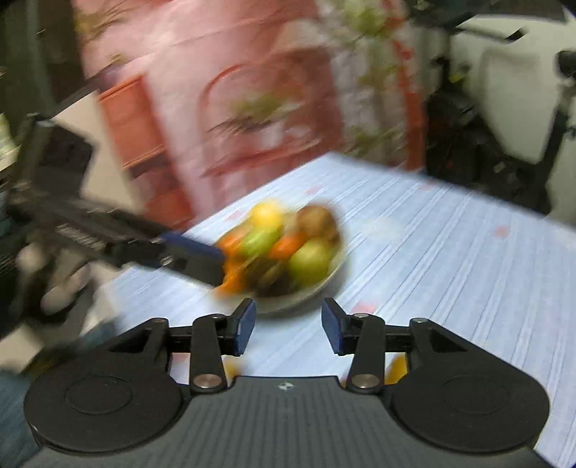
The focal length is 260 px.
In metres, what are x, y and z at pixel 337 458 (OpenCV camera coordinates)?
(0.009, 0.037, 0.034)

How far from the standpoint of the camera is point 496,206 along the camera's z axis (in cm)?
35.2

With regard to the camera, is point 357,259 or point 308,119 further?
point 308,119

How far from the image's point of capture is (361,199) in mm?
458

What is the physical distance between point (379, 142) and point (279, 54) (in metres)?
0.54

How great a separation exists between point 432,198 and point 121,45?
1019mm

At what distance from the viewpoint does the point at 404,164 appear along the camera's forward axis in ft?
3.62

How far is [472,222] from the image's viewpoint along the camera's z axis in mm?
339

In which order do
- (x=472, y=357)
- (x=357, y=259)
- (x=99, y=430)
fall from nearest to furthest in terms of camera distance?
1. (x=99, y=430)
2. (x=472, y=357)
3. (x=357, y=259)

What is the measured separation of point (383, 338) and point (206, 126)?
93.0 centimetres

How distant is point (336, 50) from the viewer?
0.81m

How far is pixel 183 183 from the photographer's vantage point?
0.93 meters

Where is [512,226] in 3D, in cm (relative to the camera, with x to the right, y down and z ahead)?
(34.9, -1.6, 30.5)

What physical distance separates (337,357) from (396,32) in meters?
1.17

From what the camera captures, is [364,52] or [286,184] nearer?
[286,184]

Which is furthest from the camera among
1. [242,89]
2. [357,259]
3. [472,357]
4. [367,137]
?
[367,137]

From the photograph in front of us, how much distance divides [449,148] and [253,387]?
1.29 meters

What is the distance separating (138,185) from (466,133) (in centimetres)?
131.8

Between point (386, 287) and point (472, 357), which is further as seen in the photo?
point (386, 287)

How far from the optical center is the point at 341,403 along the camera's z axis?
4.9 cm

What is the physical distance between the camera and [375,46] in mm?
818

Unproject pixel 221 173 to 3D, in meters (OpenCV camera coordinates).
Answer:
(-0.234, -0.234, 0.957)

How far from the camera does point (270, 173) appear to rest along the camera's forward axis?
1005mm
